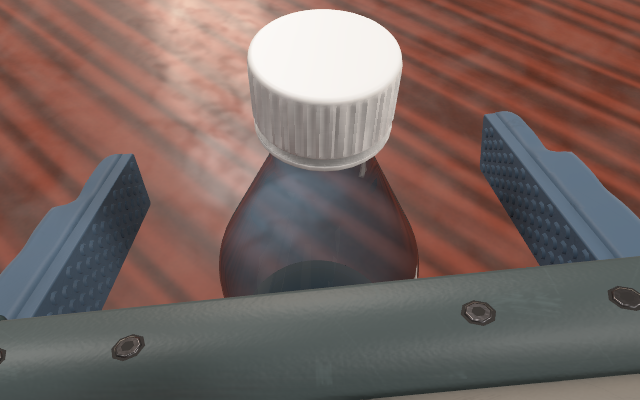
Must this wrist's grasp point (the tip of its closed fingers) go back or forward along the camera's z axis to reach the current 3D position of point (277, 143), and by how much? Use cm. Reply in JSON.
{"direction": "back", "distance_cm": 5.8}

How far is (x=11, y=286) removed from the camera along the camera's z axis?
10.7cm

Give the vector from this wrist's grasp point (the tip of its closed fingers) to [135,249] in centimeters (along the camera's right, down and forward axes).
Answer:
(-14.0, 5.1, 22.5)

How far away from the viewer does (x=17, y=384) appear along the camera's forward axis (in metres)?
0.069

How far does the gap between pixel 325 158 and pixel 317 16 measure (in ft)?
0.105

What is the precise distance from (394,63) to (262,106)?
0.091ft

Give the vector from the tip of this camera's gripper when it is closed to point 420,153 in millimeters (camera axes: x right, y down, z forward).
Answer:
(95, -30, 293)

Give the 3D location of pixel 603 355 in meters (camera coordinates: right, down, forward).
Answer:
(0.036, 0.019, 0.063)

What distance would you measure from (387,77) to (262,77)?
0.024m

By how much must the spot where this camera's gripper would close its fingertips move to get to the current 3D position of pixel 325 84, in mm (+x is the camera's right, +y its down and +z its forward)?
(4, -9, -68)

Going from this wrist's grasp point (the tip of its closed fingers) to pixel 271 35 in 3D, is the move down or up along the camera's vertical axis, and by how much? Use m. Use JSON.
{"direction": "up", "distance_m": 0.022}

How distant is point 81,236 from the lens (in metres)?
0.122

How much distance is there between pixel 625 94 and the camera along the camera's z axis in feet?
1.681

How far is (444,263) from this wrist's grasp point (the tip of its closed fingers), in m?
0.250

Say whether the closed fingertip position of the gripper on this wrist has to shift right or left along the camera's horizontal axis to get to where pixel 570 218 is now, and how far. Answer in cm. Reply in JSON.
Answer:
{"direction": "right", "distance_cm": 5.7}

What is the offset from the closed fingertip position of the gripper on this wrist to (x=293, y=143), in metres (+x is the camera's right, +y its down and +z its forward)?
(-0.002, 0.001, -0.061)

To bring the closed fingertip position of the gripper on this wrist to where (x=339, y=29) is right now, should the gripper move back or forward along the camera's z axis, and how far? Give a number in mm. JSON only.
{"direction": "back", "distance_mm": 57}

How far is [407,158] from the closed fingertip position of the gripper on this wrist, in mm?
301

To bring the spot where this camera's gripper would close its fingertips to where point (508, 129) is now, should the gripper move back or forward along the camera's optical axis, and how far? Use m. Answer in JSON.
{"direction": "back", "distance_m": 0.018}

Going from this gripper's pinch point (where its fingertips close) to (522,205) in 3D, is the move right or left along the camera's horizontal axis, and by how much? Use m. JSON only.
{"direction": "right", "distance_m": 0.056}
